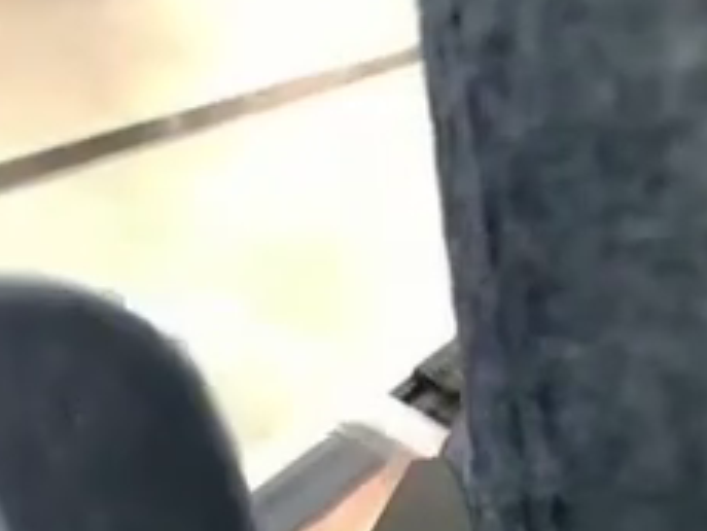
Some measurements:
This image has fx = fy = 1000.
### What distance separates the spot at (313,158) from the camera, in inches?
Close to 87.7 in.

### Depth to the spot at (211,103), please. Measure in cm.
About 232.0 cm from the camera.

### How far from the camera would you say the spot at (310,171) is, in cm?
That's 218.7 cm.

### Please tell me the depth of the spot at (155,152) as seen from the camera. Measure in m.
That's 2.099 m.

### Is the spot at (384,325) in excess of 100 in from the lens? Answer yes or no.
No.

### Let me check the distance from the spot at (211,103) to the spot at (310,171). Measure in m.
Approximately 0.302 m.

